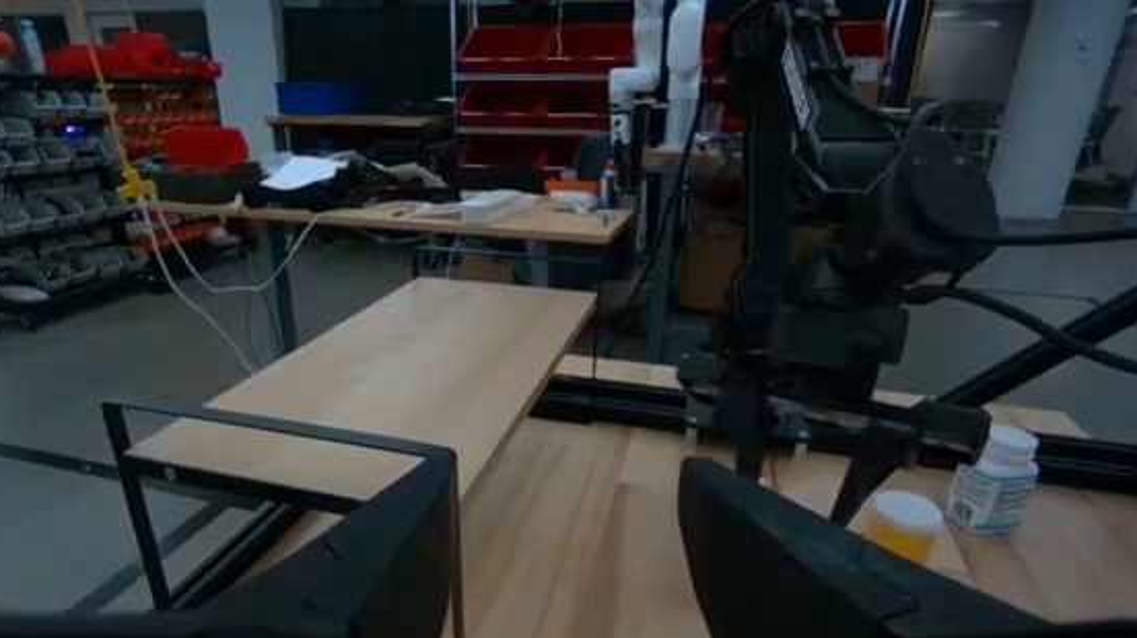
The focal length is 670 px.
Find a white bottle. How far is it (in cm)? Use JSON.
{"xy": [993, 484], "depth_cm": 53.0}
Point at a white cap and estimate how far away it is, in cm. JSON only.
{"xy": [901, 507], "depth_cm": 46.9}
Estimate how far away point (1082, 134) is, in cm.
445.2
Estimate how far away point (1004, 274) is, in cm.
400.3
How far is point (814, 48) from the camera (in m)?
0.498
